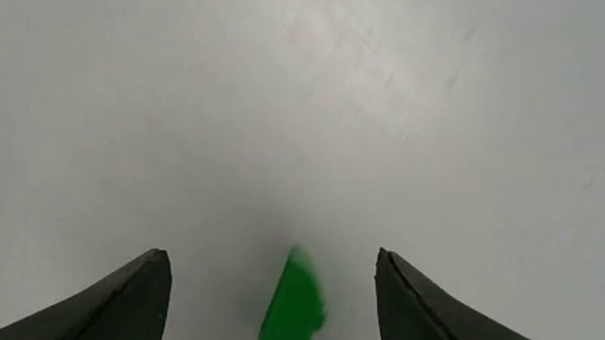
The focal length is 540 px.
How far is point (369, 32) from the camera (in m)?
0.253
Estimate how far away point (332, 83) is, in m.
0.257
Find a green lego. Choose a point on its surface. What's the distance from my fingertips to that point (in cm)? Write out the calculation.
Where the fingertips would meet: pixel (271, 263), depth: about 14.9 cm
Green lego: pixel (296, 313), depth: about 24.0 cm
Ahead = object depth - fingertip depth = 24.0 - 14.9 = 9.1 cm
Right of the fingertips: about 0.7 cm
Down from the fingertips: about 3.2 cm
Straight-line distance = sqrt(ahead^2 + right^2 + down^2) = sqrt(9.1^2 + 0.7^2 + 3.2^2) = 9.7 cm
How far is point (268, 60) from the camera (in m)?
0.256
